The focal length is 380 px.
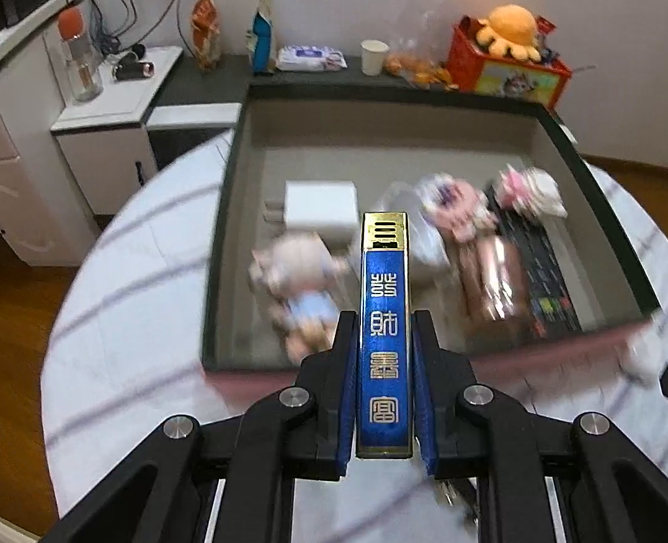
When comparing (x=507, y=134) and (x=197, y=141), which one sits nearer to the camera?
(x=507, y=134)

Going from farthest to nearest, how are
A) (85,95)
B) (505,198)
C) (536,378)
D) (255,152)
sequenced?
(85,95), (255,152), (505,198), (536,378)

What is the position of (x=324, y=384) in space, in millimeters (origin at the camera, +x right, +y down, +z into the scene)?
(-3, 26, 86)

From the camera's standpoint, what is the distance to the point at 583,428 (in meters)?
0.060

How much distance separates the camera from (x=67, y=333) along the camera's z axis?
219 mm

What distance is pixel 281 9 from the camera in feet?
2.939

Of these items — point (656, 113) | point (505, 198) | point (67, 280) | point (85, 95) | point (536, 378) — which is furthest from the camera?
point (656, 113)

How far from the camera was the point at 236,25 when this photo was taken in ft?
3.038

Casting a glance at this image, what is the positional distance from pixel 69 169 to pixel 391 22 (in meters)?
1.036

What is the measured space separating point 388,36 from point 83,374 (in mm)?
1109

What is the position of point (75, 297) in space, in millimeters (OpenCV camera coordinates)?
(-192, 25, 236)

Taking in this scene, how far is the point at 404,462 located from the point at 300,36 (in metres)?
1.120

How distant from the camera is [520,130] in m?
0.325

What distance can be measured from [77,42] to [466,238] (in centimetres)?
99.7

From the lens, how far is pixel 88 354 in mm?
211

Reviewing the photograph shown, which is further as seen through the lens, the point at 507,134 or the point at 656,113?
the point at 656,113

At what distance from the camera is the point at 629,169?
4.749 ft

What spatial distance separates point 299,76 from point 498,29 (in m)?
0.564

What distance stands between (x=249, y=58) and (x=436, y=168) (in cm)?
92.6

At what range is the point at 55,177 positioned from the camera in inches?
32.43

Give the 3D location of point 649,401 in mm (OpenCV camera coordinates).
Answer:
(232, 110, 204)

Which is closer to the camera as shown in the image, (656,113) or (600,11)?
(600,11)

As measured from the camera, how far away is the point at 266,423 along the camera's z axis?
7.3cm
